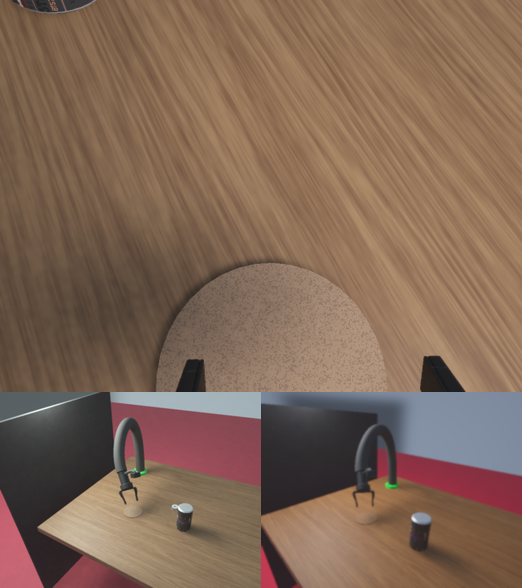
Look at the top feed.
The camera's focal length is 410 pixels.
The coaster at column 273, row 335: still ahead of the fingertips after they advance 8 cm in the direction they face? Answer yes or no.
no
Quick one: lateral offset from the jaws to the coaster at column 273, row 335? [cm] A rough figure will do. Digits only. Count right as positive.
-1
